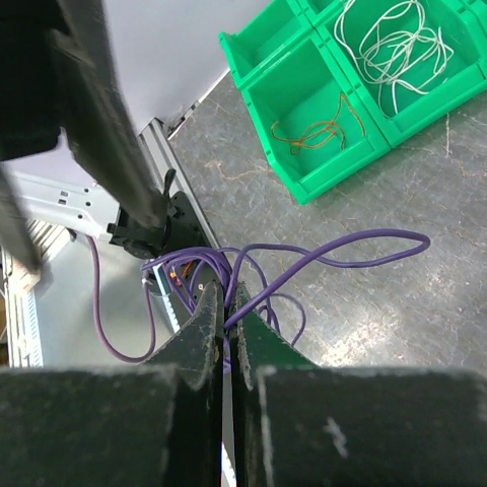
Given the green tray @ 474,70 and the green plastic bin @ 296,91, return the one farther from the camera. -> The green plastic bin.
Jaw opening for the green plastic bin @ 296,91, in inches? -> 4.7 inches.
